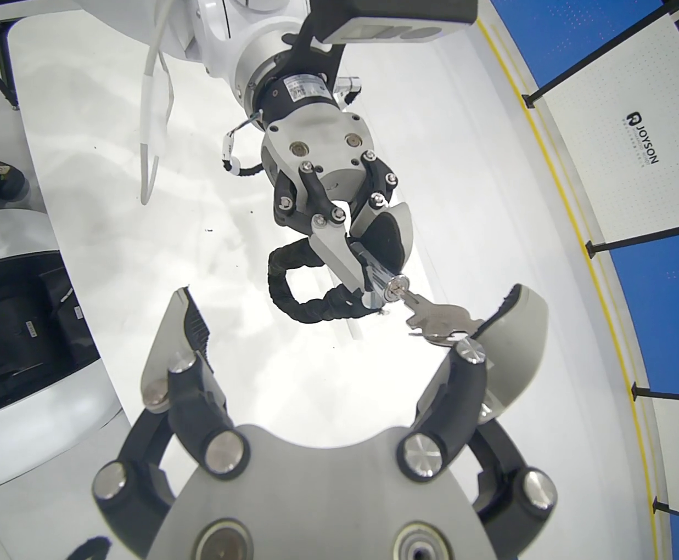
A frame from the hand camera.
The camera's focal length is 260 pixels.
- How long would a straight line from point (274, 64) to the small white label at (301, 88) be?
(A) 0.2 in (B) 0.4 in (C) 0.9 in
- (C)
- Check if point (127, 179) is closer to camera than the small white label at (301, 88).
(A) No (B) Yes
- (A)
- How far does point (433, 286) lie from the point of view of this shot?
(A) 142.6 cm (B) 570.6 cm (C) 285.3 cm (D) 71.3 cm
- (A)
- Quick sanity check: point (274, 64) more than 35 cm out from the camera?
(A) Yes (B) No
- (B)
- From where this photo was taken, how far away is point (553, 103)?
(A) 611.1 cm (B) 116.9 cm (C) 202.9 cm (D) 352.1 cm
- (C)
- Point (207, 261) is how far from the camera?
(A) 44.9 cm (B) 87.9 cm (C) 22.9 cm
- (A)
